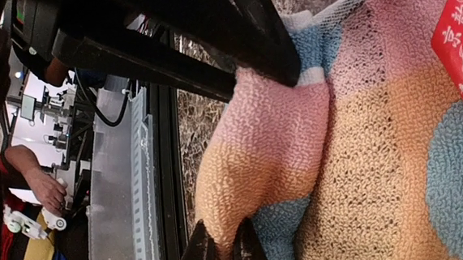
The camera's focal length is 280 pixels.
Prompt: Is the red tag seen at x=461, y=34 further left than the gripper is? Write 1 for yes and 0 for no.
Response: 0

